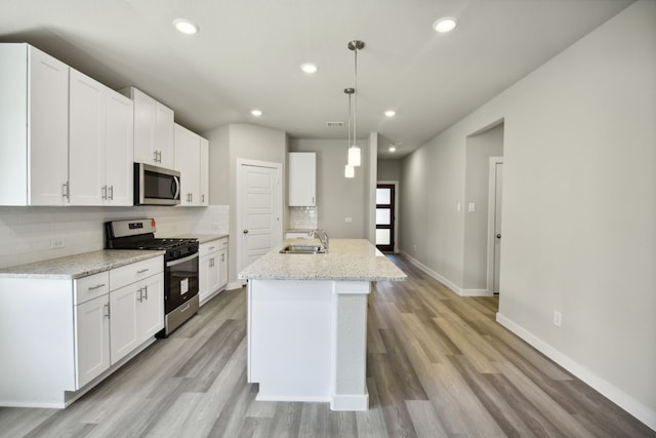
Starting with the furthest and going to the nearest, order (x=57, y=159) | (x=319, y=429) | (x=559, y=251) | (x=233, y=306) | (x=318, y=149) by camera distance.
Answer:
(x=318, y=149)
(x=233, y=306)
(x=559, y=251)
(x=57, y=159)
(x=319, y=429)

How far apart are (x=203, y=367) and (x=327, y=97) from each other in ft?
9.93

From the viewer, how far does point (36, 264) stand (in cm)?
201

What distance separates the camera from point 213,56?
2447mm

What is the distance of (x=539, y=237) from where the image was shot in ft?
8.56

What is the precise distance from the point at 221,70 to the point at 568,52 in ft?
9.84

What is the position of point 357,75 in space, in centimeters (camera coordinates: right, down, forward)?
(29, -143, 279)

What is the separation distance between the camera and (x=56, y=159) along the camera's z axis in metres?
1.96

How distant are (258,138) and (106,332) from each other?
3333mm

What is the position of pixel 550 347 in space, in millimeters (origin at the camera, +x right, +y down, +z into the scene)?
(1938, 1114, 2438)

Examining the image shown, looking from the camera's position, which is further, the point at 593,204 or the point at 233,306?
the point at 233,306

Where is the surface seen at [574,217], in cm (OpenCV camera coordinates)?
(196, -1, 223)

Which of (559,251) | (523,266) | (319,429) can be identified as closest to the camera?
(319,429)

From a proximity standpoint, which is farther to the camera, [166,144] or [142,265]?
[166,144]

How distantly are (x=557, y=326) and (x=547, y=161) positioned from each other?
1436 millimetres

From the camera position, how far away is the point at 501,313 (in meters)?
3.16

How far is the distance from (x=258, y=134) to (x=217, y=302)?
262 cm

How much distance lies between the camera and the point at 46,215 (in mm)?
2201

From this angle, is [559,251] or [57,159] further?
[559,251]

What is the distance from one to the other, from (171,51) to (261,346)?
2466 millimetres

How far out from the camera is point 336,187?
5.40 meters

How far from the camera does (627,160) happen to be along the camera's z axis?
6.00 ft

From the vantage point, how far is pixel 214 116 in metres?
3.90
